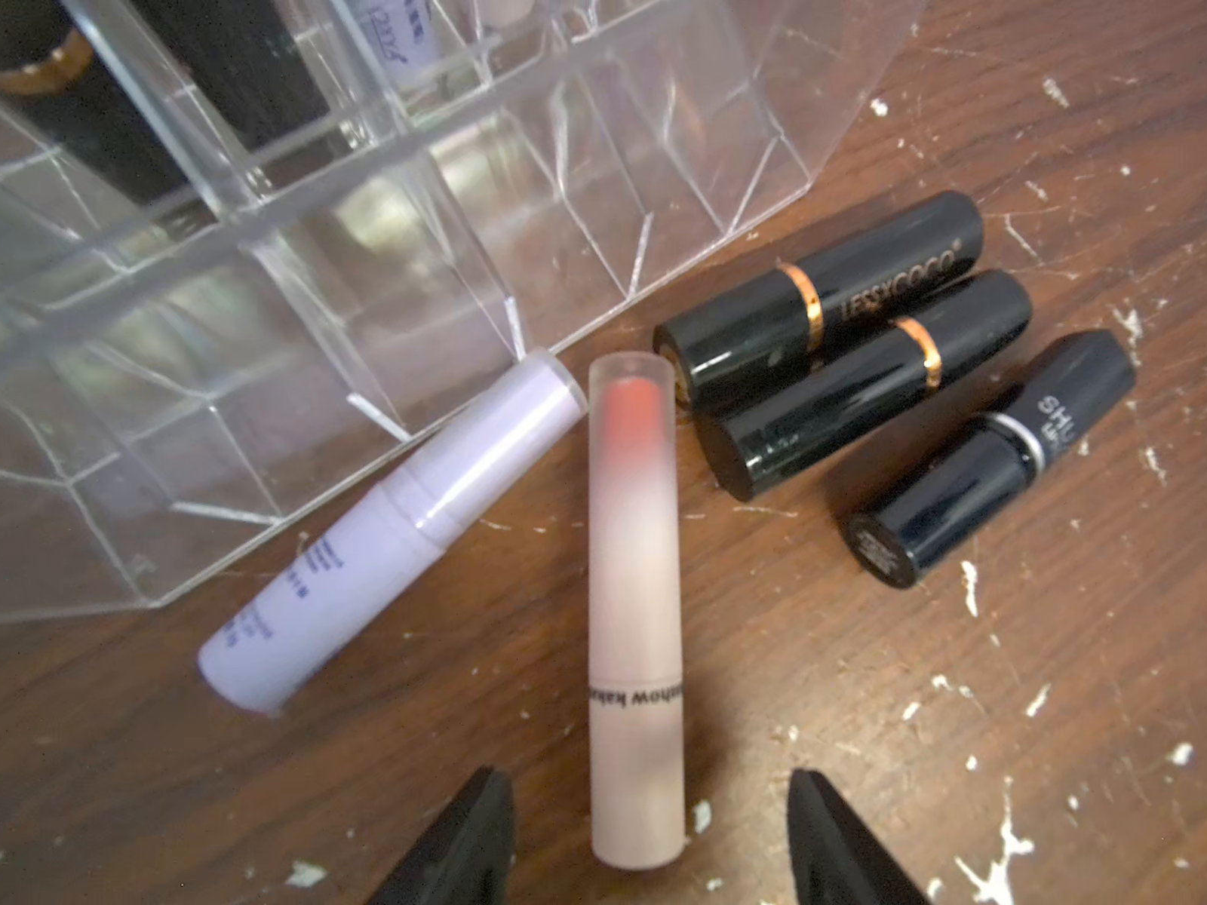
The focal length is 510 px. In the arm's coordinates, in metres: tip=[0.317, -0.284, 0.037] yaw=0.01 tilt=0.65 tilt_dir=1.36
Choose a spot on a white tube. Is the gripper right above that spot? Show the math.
White tube: at (398, 529)
Where the gripper would land: (642, 778)
Offset right in the picture: about -0.047 m
Offset up in the picture: about 0.043 m
Picture right, in the arm's axes = (cos(yaw), sin(yaw)) = (cos(0.01), sin(0.01)) = (1.000, 0.010)
Picture up, in the arm's axes = (-sin(yaw), cos(yaw)) = (-0.010, 1.000)
Move = offset right * picture right + offset up * picture up = -0.047 * (1.000, 0.010) + 0.043 * (-0.010, 1.000) = (-0.047, 0.043) m
Goal = tip + move = (0.317, -0.284) + (-0.047, 0.043) = (0.270, -0.241) m
Distance to move = sqrt((-0.047)^2 + 0.043^2) = 0.064 m
Lined up (within 0.02 m)? 0.064 >= 0.02, so no
